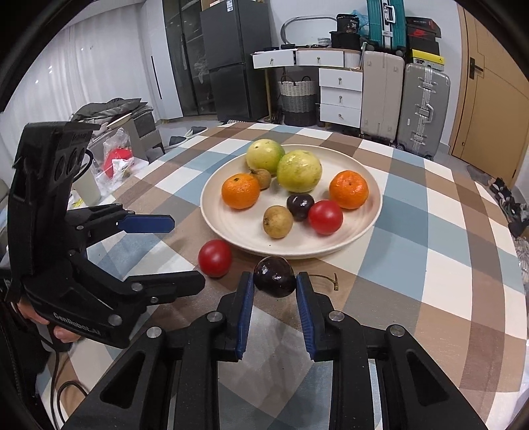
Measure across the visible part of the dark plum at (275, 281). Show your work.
Actual span: about 2.8 cm
Endpoints: (267, 257), (280, 297)
Span in the image = sqrt((280 - 267)^2 + (297 - 257)^2) = 42 px
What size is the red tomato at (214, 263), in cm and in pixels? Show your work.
Actual span: about 3.7 cm
Endpoints: (214, 239), (214, 279)
Span in the image = 279 - 239 = 40 px
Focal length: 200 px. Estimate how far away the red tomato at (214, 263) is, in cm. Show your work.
Depth = focal length * actual span / span in the image = 200 * 3.7 / 40 = 18.5 cm
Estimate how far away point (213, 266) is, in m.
0.171
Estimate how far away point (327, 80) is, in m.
1.405
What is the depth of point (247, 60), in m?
1.561
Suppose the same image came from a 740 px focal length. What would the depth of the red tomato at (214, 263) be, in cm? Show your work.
Depth = focal length * actual span / span in the image = 740 * 3.7 / 40 = 68.5 cm
